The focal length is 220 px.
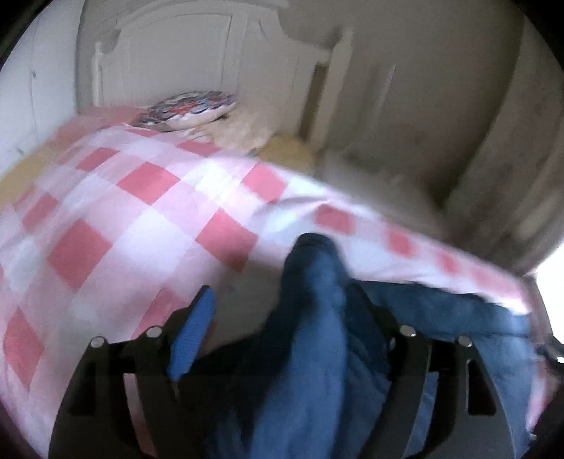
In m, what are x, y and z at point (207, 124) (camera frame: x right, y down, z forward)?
(-0.236, -0.356, 0.620)

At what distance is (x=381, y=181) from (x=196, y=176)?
2.554 ft

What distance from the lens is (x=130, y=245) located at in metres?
0.155

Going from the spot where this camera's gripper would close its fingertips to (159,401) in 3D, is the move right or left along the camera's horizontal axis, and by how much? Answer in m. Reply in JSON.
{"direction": "left", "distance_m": 0.034}

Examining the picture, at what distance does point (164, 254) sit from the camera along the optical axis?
0.173 meters

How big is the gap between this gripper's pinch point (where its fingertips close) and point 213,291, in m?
0.086

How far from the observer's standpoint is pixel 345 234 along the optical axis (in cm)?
28.7

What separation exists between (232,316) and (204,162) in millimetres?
190

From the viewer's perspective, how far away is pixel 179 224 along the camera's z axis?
0.197 meters

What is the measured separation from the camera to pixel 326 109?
2.558 ft

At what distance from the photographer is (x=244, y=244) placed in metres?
0.236

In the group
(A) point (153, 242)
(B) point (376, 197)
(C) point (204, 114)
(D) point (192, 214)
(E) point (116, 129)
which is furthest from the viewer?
(B) point (376, 197)

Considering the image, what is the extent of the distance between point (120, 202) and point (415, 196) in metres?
0.997

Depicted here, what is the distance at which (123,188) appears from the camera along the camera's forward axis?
0.181 metres

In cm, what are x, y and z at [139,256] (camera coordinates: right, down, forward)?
(-11.9, 1.9, 15.6)

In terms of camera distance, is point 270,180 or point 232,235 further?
point 270,180

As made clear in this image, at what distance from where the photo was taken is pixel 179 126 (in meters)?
0.555

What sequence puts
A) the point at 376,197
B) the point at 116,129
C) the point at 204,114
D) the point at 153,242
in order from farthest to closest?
the point at 376,197 > the point at 204,114 > the point at 116,129 > the point at 153,242

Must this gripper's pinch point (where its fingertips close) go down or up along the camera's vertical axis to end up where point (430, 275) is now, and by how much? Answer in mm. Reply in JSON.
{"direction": "down", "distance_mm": 27}

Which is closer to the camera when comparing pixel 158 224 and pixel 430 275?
pixel 158 224

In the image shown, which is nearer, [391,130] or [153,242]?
[153,242]

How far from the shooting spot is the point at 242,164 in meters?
0.294

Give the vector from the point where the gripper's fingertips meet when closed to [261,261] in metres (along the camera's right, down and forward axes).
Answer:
(-0.019, -0.006, 0.099)

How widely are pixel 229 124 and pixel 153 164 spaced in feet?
1.717

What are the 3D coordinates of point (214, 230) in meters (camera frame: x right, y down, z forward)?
(-0.069, -0.004, 0.221)

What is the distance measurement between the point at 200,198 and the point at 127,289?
0.127 meters

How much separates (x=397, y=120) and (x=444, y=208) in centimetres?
43.0
